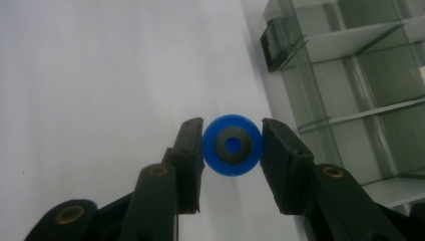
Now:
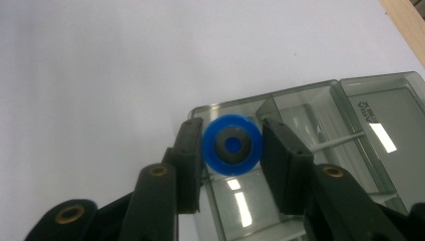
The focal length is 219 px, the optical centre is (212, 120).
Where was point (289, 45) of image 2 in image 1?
out of view
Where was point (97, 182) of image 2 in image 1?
[168, 60]
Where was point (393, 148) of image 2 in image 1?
out of view
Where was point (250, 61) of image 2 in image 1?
out of view
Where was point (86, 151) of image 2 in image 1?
[154, 29]
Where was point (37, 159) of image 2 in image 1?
[106, 34]
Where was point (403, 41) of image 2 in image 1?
out of view
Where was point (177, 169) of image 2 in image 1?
on the gripper
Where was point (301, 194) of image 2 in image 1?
on the gripper
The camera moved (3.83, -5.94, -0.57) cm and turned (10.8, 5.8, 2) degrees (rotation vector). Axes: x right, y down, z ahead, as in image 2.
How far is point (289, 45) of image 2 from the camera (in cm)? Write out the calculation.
In image 1: out of view, so can't triangulate
Depth ~ 24.7 cm
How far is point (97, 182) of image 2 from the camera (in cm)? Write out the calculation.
In image 1: (168, 60)
Lens distortion: small
Without the rotation = (168, 60) rotated by (-10.8, -5.8, -2) degrees = (145, 104)
Disparity in y = 104 - 182 = -78 px
Pixels from centre = 104 - 120 = -16 px
Depth = (focal length * move down - pixels from centre * move ahead) / disparity = (219 * (-5.94) - (-16) * (-0.57)) / (-78) = (-1300.86 - 9.12) / (-78) = -1309.98 / (-78) = 16.8 cm
